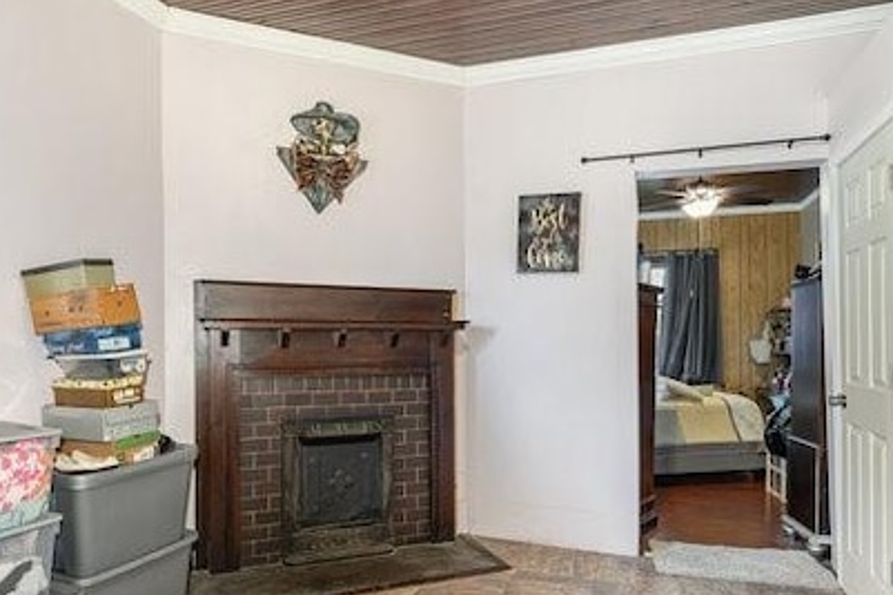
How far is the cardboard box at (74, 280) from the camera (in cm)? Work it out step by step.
Endpoints: (22, 283), (116, 270)
True size ≈ 33.6 cm
Size in the image = √((116 − 22)² + (283 − 270)²) = 95 px
Focal length ≈ 710 px
Depth = focal length × true size / size in the image = 710 × 33.6 / 95 = 251.1 cm
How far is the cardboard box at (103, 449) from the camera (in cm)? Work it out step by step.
Endpoints: (58, 455), (161, 445)
True size ≈ 36.5 cm
Size in the image = √((161 − 58)² + (455 − 445)²) = 103 px
Depth = focal length × true size / size in the image = 710 × 36.5 / 103 = 251.6 cm
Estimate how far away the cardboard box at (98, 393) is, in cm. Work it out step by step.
Endpoints: (52, 395), (145, 390)
True size ≈ 33.2 cm
Size in the image = √((145 − 52)² + (395 − 390)²) = 93 px
Depth = focal length × true size / size in the image = 710 × 33.2 / 93 = 253.5 cm
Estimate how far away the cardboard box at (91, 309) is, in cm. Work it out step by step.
Endpoints: (30, 315), (139, 303)
True size ≈ 38.8 cm
Size in the image = √((139 − 30)² + (315 − 303)²) = 110 px
Depth = focal length × true size / size in the image = 710 × 38.8 / 110 = 250.4 cm
